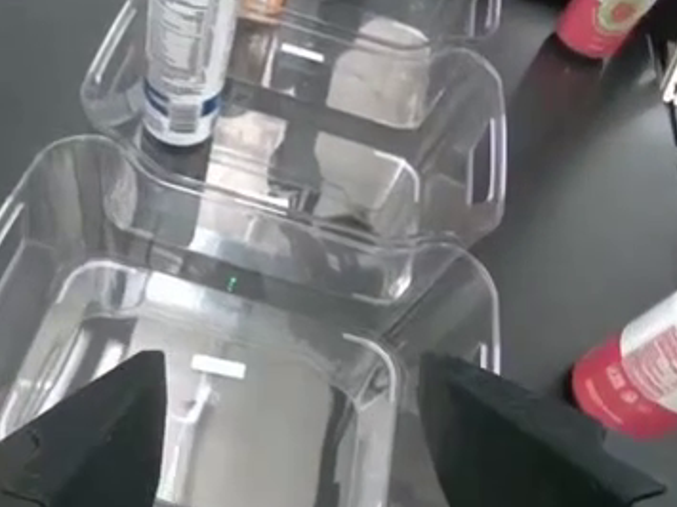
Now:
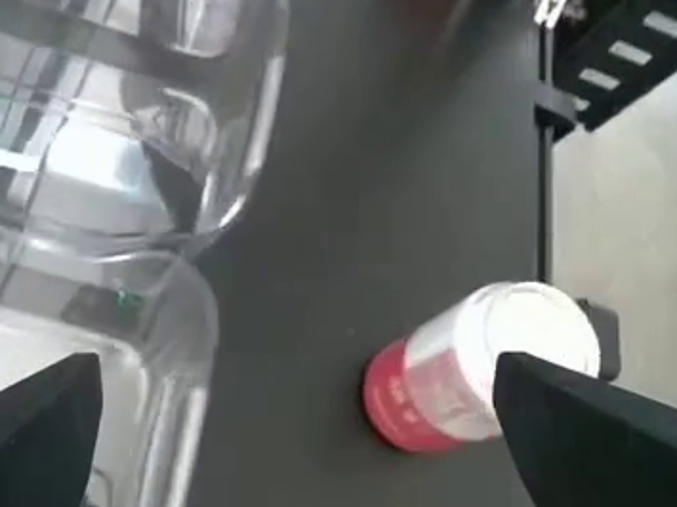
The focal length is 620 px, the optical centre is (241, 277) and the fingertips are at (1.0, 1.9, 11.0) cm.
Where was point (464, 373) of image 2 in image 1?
out of view
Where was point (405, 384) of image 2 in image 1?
[623, 368]
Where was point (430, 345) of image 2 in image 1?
[649, 329]
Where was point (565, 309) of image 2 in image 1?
out of view
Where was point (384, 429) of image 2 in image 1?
[598, 415]
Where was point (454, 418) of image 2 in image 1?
[676, 389]
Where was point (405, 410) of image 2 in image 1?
[624, 392]
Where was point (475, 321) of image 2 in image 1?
out of view
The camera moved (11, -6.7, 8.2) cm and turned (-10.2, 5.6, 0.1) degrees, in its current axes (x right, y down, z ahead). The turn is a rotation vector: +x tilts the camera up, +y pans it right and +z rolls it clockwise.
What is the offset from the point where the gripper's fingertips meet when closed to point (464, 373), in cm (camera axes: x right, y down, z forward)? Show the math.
In image 1: out of view, so can't triangulate
Estimated depth: about 26.7 cm
Right of the camera = (x - centre x) * depth / focal length = (464 - 241) * 26.7 / 620 = 9.6 cm
Down from the camera = (y - centre y) * depth / focal length = (373 - 277) * 26.7 / 620 = 4.1 cm
Offset = (right, down, depth) - fingertips = (9.6, 4.1, 26.7) - (1.0, 1.9, 11.0) = (8.6, 2.2, 15.7) cm
Between the fingers? no
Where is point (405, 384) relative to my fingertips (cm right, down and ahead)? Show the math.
In image 1: (623, 368)
Lens distortion: small
Without the rotation = (623, 368) rotated by (10.2, -5.6, -0.1) degrees = (541, 254)
Parallax in x = 541 - 405 = 136 px
Pixels from centre = 541 - 241 = 300 px
Depth = (focal length * move right - pixels from centre * move ahead) / parallax = (620 * 11 - 300 * 8.2) / 136 = (6820 - 2460) / 136 = 4360 / 136 = 32.1 cm
Right of the camera = (x - centre x) * depth / focal length = (405 - 241) * 32.1 / 620 = 8.5 cm
Down from the camera = (y - centre y) * depth / focal length = (384 - 277) * 32.1 / 620 = 5.5 cm
Offset = (right, down, depth) - fingertips = (8.5, 5.5, 32.1) - (1.0, 1.9, 11.0) = (7.5, 3.6, 21.1) cm
Between the fingers? no
